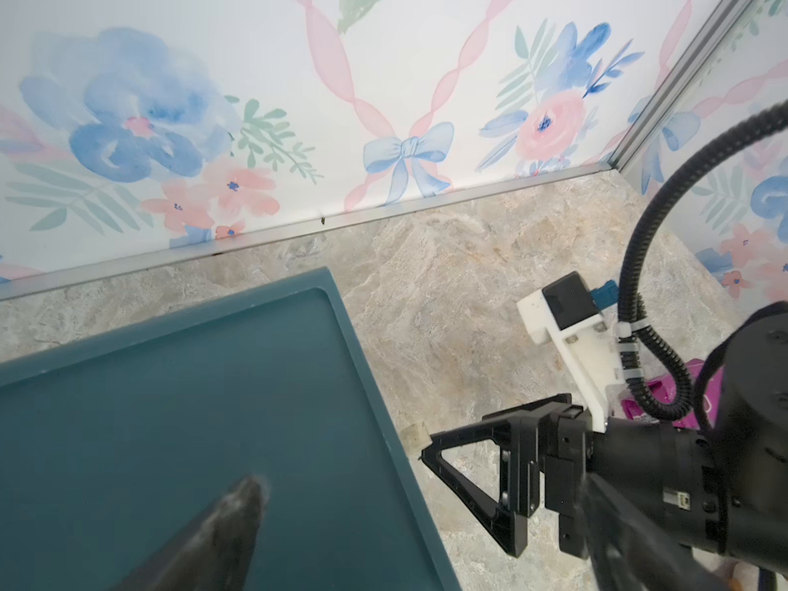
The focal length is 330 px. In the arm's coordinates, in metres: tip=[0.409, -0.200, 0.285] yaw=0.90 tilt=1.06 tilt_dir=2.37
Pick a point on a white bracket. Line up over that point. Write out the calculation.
White bracket: at (584, 343)
Spot straight below the gripper: (403, 500)
Gap right in the image ≈ 0.113 m
Gap up in the image ≈ 0.081 m
Image right, in the arm's axes = (cos(yaw), sin(yaw)) = (cos(0.90), sin(0.90)) = (0.622, 0.783)
Image up, in the arm's axes = (-sin(yaw), cos(yaw)) = (-0.783, 0.622)
Move = gap right × image right + gap up × image up = 0.113 × (0.622, 0.783) + 0.081 × (-0.783, 0.622) = (0.007, 0.139) m
Goal = tip + move = (0.409, -0.200) + (0.007, 0.139) = (0.416, -0.061) m
Length of the move = √(0.007² + 0.139²) = 0.139 m
Lined up before moving (within 0.02 m)? 0.139 ≥ 0.02, so no
